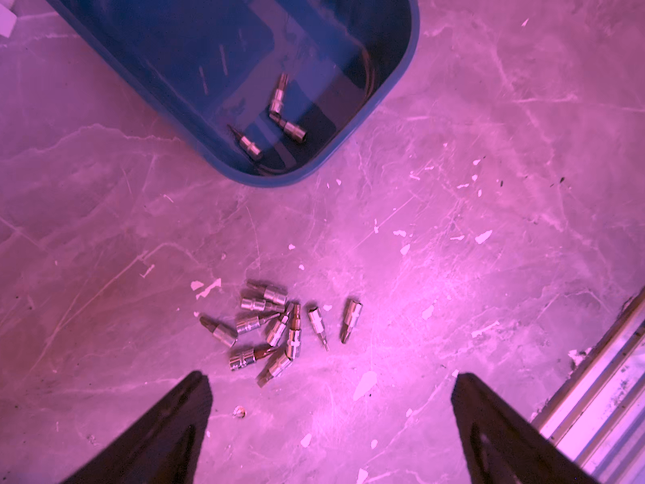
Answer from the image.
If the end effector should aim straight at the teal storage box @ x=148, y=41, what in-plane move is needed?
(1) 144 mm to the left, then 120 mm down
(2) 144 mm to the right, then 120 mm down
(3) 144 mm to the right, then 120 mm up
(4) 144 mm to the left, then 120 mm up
4
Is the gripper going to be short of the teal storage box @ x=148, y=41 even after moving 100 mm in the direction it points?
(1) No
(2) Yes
2
